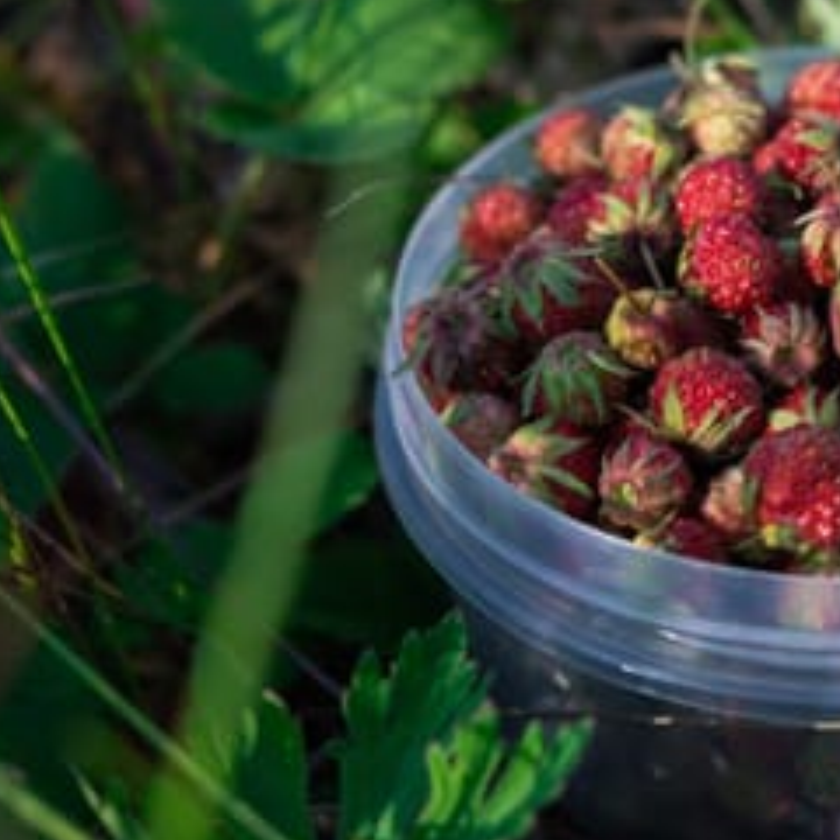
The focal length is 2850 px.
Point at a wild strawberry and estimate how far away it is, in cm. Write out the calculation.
Location: (806, 488)
Edges: (782, 432), (834, 547)
Span in the image = sqrt((834 - 782)^2 + (547 - 432)^2) = 126 px
True span: about 1.6 cm
Depth = focal length * true span / span in the image = 2850 * 1.6 / 126 = 36.2 cm
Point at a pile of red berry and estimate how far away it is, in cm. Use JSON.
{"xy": [838, 330], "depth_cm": 37.3}
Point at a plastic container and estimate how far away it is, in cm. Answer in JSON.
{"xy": [831, 645], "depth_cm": 35.4}
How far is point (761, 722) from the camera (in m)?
0.365
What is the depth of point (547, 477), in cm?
36.5
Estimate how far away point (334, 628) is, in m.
0.413
